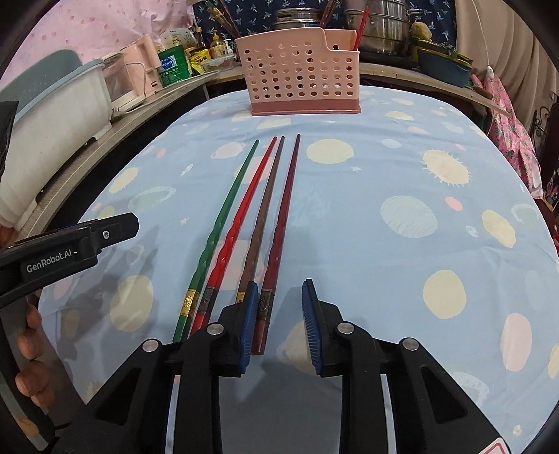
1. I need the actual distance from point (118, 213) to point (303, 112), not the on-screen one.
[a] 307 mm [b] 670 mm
a
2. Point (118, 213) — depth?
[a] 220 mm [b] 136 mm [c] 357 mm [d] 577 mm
a
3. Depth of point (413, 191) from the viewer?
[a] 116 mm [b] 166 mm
b
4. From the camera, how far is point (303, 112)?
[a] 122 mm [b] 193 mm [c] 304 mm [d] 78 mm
c
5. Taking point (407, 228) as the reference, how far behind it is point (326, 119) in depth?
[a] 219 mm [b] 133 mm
b
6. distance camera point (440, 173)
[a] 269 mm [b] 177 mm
b
